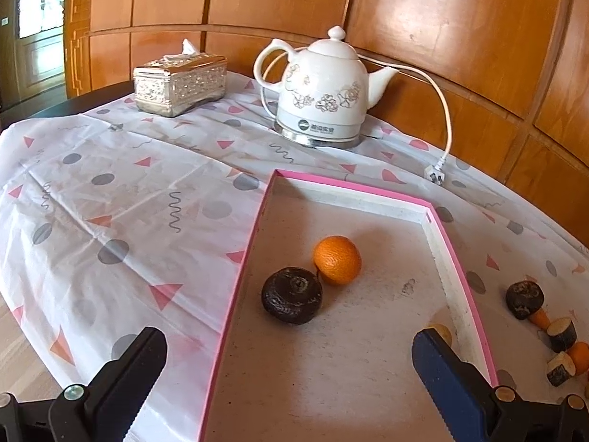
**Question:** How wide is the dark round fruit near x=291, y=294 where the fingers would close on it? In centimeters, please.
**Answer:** ~4.1 centimeters.

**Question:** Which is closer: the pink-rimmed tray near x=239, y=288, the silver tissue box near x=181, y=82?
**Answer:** The pink-rimmed tray.

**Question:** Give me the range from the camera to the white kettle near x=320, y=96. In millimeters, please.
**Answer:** ~392 millimeters.

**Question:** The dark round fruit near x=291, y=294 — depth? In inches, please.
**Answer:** ~7.7 inches.

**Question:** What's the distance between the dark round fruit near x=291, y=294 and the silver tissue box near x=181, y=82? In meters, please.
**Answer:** ~0.456 meters.

